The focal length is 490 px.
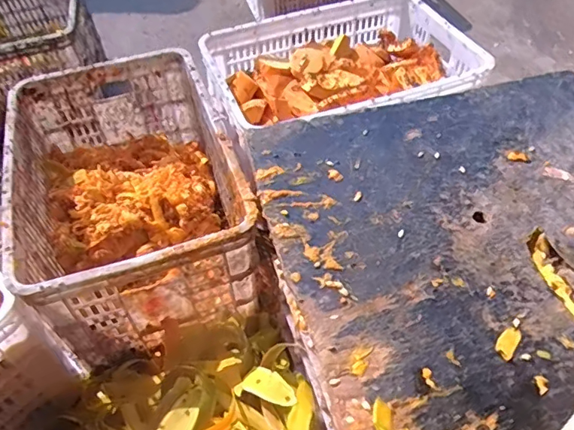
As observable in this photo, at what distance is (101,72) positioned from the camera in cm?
107.9

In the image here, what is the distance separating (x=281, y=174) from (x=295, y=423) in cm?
36.7

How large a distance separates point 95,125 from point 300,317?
802 mm

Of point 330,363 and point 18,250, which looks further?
point 18,250

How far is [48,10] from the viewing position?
178.7 centimetres

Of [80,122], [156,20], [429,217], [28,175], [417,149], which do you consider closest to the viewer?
[429,217]

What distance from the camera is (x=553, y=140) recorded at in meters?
0.810

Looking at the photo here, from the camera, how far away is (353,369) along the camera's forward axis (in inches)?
22.23

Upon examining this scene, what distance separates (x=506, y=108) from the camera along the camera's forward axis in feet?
2.855

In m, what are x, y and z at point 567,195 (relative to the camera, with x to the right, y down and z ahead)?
(0.412, -0.029, 0.734)

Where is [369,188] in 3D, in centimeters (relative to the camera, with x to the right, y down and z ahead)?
(12.6, -4.1, 75.7)

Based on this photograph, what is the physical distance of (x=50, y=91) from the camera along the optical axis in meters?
1.062

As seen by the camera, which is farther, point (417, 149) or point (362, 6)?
point (362, 6)

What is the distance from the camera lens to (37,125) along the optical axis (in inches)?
43.65

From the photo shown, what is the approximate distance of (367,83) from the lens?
1.081 metres

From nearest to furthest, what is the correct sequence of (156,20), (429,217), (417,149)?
(429,217) < (417,149) < (156,20)

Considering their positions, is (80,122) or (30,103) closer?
(30,103)

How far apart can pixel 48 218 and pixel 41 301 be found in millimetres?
291

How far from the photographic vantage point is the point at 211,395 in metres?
0.736

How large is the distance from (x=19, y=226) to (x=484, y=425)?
0.724 m

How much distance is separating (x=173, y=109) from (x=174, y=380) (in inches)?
27.19

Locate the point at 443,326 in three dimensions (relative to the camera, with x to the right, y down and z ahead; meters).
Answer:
(0.188, 0.135, 0.597)

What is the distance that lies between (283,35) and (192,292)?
707mm
